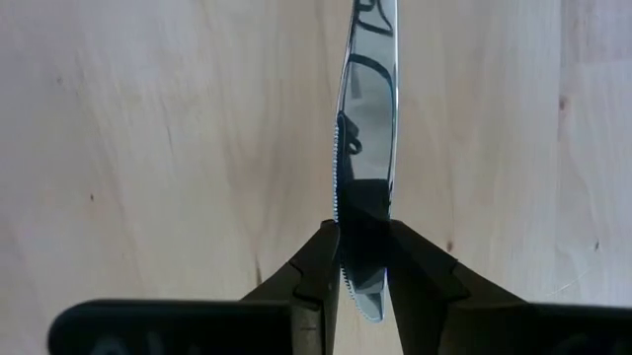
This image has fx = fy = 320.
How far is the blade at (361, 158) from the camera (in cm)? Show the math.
True size ≈ 1.8 cm
Edge pixels: (334, 157), (394, 161)
Size in pixels = sqrt((394 - 334)^2 + (161 - 157)^2) = 60 px
Distance from the camera = focal length * true size / size in pixels = 320 * 1.8 / 60 = 9.6 cm
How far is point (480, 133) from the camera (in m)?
0.13
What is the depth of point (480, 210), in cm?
14.0
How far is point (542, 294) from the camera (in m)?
0.15
